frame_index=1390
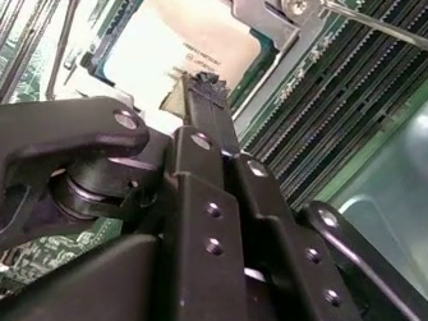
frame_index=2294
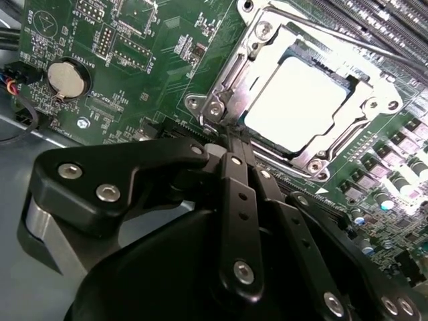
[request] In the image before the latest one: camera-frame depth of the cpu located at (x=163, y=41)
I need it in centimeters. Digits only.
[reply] 16.6
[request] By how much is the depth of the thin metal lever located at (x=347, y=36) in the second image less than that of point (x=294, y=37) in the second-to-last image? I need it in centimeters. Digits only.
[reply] 4.7
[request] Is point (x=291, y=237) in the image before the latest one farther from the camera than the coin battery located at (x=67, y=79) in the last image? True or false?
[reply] False
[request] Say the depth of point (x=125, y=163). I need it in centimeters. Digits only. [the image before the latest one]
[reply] 10.8
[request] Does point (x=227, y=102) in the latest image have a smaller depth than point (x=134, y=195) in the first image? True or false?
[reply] False
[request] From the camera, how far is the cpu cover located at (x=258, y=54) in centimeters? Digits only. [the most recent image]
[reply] 12.9
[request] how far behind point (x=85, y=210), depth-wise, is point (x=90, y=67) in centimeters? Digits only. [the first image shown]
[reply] 6.2
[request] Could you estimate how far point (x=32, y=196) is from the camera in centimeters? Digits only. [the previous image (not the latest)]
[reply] 9.8
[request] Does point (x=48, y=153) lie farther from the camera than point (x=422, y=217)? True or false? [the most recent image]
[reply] False
